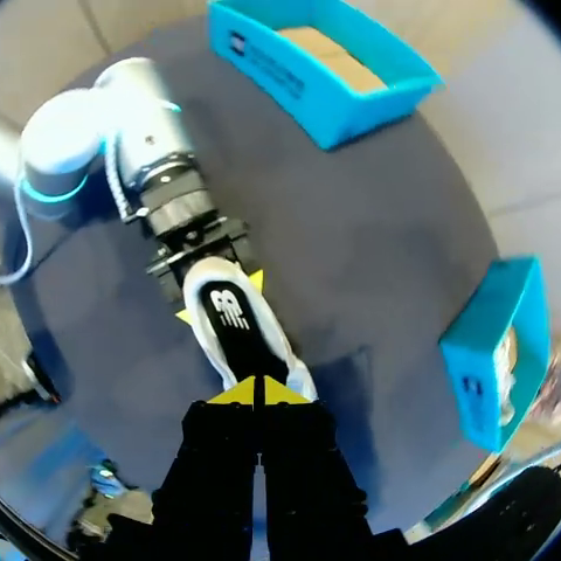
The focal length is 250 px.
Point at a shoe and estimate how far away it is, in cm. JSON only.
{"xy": [237, 330], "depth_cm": 30.7}
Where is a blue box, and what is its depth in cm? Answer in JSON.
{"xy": [333, 113], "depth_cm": 27.4}
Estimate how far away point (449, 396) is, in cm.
38.3
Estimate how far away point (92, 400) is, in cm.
32.0
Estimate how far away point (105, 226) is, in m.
0.328
